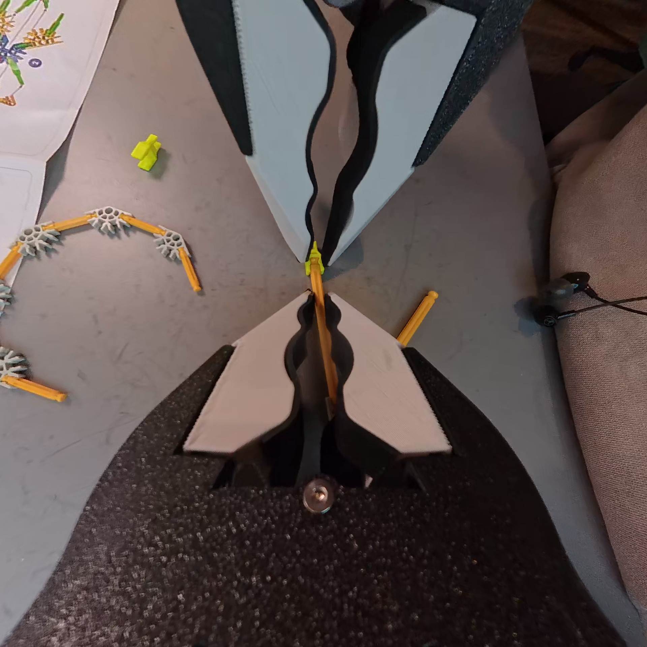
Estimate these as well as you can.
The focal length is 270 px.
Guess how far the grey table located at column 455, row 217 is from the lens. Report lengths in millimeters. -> Estimated at 184 mm.
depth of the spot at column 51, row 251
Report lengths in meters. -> Roughly 0.141 m.
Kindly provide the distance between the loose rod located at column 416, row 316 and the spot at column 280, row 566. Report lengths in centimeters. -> Approximately 13.5 cm.
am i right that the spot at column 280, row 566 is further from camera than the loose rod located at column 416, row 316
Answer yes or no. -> No.
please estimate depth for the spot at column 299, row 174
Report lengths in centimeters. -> Estimated at 10.3 cm.
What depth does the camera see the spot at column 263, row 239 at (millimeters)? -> Its depth is about 160 mm.
